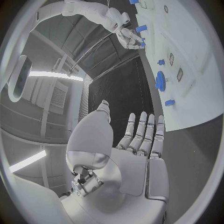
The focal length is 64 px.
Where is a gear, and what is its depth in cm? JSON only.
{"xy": [160, 81], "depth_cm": 16.8}
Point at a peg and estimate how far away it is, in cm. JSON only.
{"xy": [169, 103], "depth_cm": 11.8}
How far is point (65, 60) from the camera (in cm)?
198.8
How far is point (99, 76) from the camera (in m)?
1.573
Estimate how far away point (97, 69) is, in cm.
143.9
